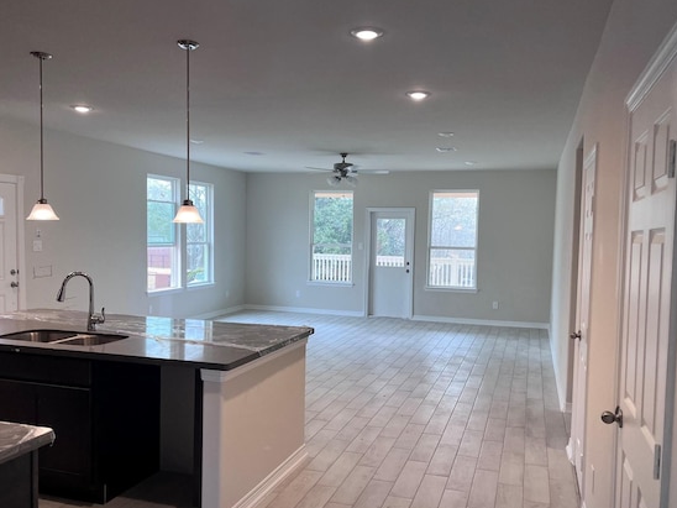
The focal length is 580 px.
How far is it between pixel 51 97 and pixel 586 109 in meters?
4.09

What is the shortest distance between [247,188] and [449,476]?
813 centimetres

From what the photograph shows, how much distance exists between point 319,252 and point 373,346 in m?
3.29

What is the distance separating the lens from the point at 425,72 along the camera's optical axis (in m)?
3.78

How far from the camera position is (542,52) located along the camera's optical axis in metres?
3.34

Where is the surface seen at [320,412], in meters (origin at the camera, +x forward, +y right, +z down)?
(4.80, -0.15, 1.33)

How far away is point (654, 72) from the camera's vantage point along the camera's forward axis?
5.13 ft

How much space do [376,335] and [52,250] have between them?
4457mm

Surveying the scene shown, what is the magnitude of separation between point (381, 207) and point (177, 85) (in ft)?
20.2

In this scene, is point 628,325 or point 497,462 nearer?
point 628,325

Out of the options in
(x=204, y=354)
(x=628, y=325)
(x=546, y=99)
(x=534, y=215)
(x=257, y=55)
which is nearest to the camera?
(x=628, y=325)

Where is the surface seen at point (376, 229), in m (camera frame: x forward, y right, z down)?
(10.25, 0.67, -0.44)

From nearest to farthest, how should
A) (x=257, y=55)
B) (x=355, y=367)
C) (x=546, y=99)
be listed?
1. (x=257, y=55)
2. (x=546, y=99)
3. (x=355, y=367)

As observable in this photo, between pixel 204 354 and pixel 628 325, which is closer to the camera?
pixel 628 325

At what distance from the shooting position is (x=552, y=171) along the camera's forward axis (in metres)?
9.21

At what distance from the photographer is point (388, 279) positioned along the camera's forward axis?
10214mm

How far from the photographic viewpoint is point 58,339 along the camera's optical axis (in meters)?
3.56

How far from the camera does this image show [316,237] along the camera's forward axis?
1058 centimetres

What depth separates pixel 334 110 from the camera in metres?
5.00

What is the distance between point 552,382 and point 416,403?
67.8 inches

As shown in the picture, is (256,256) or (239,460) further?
(256,256)

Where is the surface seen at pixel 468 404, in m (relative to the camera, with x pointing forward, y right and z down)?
(5.09, 1.16, 1.34)

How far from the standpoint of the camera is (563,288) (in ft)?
18.4
